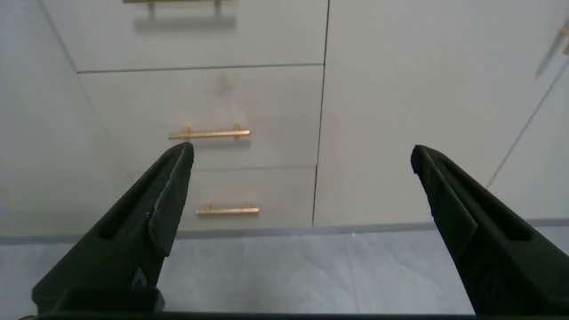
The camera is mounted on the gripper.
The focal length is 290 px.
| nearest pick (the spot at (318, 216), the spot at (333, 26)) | spot at (333, 26) |
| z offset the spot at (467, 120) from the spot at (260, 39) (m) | 0.128 |
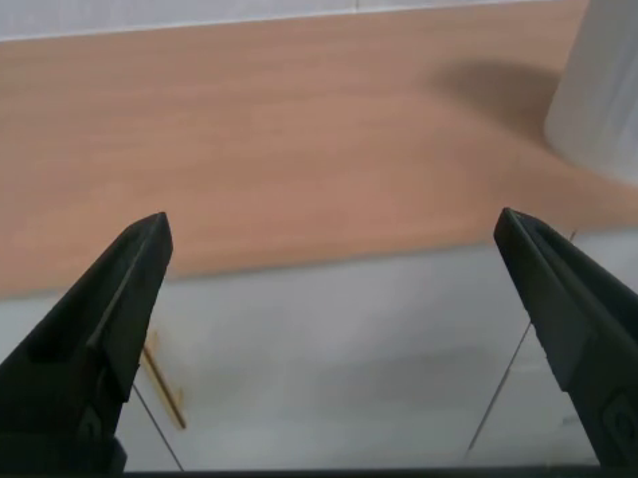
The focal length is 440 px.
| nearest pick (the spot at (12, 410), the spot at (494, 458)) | spot at (12, 410) |
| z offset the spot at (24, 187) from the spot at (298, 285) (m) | 0.058 |
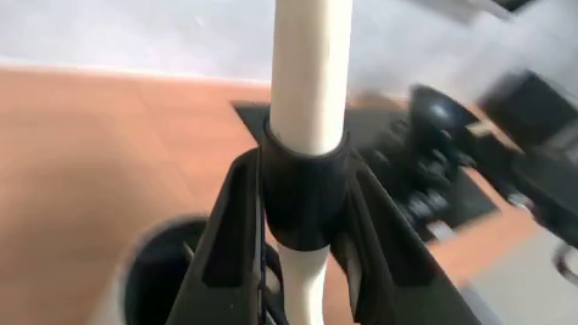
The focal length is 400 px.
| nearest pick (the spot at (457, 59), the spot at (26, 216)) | spot at (26, 216) |
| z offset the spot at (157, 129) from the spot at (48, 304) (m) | 0.274 |
